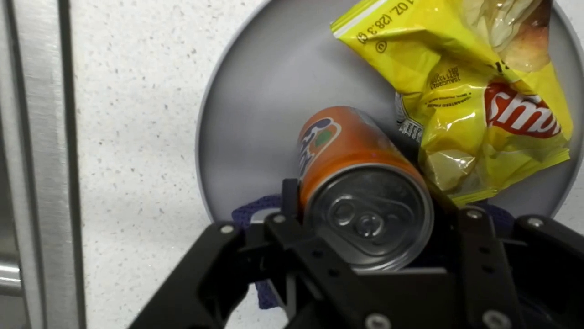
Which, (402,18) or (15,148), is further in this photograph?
(15,148)

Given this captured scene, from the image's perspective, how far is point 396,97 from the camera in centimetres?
19.9

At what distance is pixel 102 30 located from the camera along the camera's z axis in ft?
0.67

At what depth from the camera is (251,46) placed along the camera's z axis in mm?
203

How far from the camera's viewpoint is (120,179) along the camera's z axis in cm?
24.2

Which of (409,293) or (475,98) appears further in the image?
(475,98)

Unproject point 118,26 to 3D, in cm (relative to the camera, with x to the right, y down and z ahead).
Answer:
(-10.8, -8.2, 20.4)

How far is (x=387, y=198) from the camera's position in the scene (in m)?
0.14

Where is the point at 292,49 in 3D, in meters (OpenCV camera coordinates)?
(-0.002, -0.070, 0.210)

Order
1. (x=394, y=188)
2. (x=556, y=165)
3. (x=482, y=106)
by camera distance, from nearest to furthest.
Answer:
1. (x=394, y=188)
2. (x=482, y=106)
3. (x=556, y=165)

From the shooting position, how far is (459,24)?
159 mm

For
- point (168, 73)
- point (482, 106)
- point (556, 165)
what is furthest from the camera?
point (556, 165)

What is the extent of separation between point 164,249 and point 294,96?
0.16 m

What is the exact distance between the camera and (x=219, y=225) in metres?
0.12

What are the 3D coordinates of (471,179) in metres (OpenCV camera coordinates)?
(0.103, 0.011, 0.194)

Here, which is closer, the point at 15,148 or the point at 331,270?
the point at 331,270

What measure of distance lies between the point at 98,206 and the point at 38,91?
0.289 feet

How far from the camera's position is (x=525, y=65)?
19.4 centimetres

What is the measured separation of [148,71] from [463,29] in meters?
0.18

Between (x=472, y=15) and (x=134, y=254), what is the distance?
0.932 feet

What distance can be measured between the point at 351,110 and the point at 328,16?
0.06 meters

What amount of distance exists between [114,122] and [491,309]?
234mm

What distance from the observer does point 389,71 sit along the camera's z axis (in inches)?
6.80
